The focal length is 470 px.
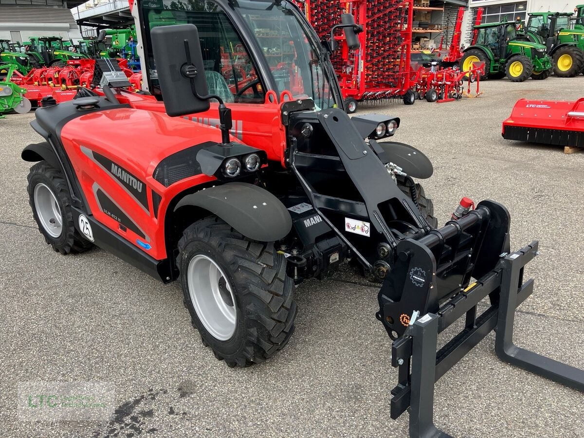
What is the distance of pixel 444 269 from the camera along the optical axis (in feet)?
7.79

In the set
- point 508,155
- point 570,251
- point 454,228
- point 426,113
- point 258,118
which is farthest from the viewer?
point 426,113

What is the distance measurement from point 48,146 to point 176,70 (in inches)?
95.0

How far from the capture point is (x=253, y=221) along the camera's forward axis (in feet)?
7.84

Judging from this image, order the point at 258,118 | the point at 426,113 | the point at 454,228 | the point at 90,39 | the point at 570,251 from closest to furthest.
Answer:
the point at 454,228 < the point at 258,118 < the point at 570,251 < the point at 426,113 < the point at 90,39

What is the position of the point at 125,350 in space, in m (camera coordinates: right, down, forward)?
(-1.04, 0.83, 2.95)

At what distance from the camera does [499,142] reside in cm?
845

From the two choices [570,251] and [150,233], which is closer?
[150,233]

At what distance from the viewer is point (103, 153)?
10.7 feet

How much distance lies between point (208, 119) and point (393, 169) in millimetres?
1368

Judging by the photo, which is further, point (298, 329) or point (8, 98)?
point (8, 98)

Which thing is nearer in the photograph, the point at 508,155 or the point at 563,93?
the point at 508,155

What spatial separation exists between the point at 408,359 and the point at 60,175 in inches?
132

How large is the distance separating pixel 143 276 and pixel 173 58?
218cm

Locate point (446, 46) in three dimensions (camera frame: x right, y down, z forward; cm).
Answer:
(1110, -1240, 3375)

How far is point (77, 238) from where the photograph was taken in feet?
13.4

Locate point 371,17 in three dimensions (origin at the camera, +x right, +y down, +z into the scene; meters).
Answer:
(2.03, -5.18, 12.07)

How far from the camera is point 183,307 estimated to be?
11.1ft

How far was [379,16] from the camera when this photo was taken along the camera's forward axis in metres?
12.2

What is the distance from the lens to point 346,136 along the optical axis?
9.19ft

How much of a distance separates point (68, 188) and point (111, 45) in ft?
70.9

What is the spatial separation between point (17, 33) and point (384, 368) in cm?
4485

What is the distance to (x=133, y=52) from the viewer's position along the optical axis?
2020cm
